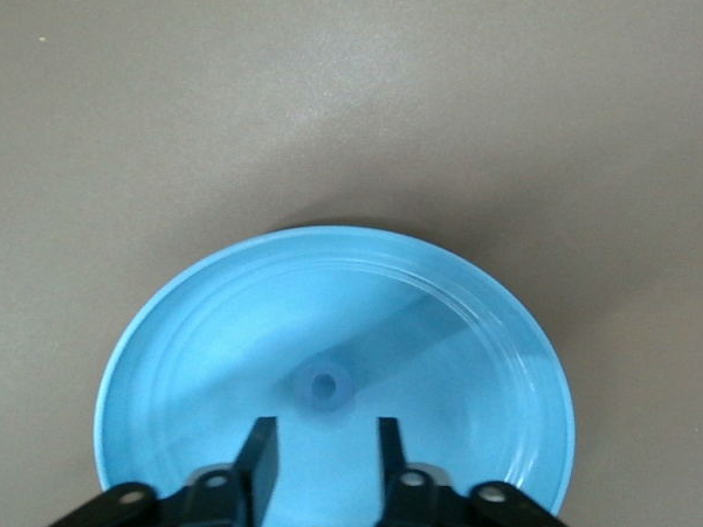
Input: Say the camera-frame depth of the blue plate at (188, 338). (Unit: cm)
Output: 19.0 centimetres
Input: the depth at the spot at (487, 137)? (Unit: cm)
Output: 18.2 centimetres
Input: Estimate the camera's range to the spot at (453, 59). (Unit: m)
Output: 0.175 metres
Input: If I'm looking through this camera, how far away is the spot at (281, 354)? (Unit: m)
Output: 0.195 metres
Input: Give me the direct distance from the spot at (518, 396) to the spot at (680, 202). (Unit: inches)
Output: 4.2 inches
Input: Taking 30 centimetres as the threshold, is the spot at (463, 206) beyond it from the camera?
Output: nope
